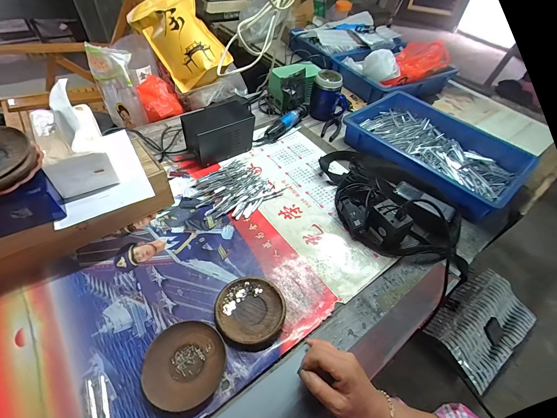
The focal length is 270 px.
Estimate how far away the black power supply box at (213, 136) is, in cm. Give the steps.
Edges: (185, 143), (255, 117)
True span parallel to the image plane ≈ 19.1 cm
Span in the image = √((255 - 185)² + (143 - 117)²) = 75 px
Depth = focal length × true span / span in the image = 270 × 19.1 / 75 = 68.8 cm
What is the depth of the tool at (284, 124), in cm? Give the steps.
Edges: (255, 146), (309, 105)
True span parallel to the image plane ≈ 20.5 cm
Span in the image = √((309 - 255)² + (146 - 105)²) = 68 px
Depth = focal length × true span / span in the image = 270 × 20.5 / 68 = 81.4 cm
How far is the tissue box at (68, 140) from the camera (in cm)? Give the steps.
Edges: (56, 81), (99, 191)
True span parallel to the image plane ≈ 20.1 cm
Span in the image = √((99 - 56)² + (191 - 81)²) = 118 px
Depth = focal length × true span / span in the image = 270 × 20.1 / 118 = 46.0 cm
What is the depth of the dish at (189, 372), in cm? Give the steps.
Edges: (185, 321), (184, 411)
True span parallel to the image plane ≈ 13.6 cm
Span in the image = √((185 - 184)² + (411 - 321)²) = 90 px
Depth = focal length × true span / span in the image = 270 × 13.6 / 90 = 40.8 cm
